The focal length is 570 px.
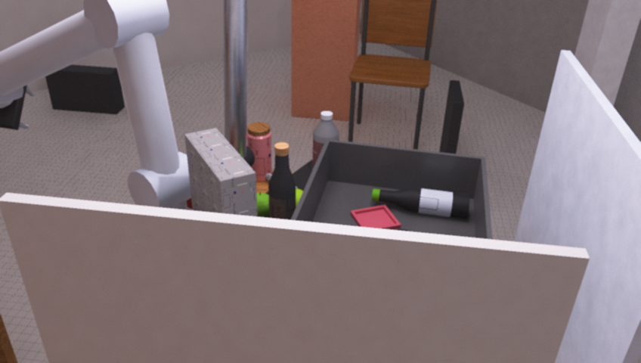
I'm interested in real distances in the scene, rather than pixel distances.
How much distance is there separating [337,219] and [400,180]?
0.723ft

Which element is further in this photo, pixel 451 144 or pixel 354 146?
pixel 451 144

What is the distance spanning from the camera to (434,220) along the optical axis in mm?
1381

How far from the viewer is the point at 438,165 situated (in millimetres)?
1441

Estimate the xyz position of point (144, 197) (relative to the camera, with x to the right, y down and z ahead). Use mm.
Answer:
(-346, 30, 1129)

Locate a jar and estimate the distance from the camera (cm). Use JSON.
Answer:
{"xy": [260, 149], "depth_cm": 146.5}

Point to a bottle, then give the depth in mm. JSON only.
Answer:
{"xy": [426, 201], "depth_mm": 1367}

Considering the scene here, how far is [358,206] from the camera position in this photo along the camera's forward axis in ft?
4.673

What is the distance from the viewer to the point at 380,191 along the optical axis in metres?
1.405

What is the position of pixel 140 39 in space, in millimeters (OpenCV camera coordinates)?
(-317, -249, 1009)

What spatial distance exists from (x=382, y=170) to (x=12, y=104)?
0.880 meters

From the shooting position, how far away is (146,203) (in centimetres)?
113.5

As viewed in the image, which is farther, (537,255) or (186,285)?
(186,285)

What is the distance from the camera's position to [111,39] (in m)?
0.984

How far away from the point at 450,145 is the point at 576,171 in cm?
174.5

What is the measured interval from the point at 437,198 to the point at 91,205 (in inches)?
32.69

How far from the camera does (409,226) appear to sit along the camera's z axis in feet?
4.452

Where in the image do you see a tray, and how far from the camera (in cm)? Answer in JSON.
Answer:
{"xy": [376, 218], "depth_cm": 137.8}

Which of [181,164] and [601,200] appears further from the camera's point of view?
[181,164]

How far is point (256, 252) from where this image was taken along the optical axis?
771 mm
